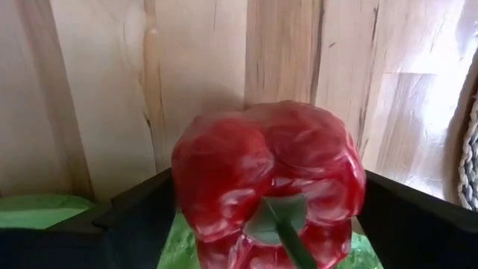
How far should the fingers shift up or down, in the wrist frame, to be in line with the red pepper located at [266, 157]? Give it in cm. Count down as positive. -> -2.5
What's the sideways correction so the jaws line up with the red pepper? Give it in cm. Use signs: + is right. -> -0.4
